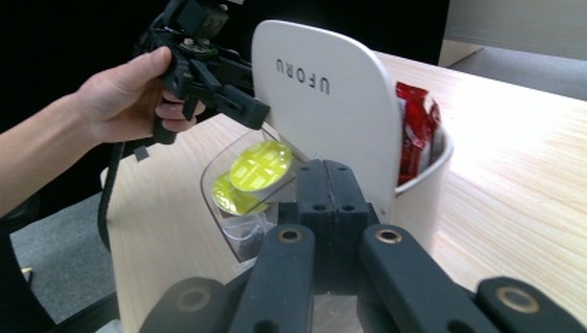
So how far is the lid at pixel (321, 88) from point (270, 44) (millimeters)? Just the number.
64
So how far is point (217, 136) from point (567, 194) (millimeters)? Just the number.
467
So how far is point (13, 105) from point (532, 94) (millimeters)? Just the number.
1297
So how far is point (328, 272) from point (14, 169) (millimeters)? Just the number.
353
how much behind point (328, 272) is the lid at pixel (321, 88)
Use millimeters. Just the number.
94
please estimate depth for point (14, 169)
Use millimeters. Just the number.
297
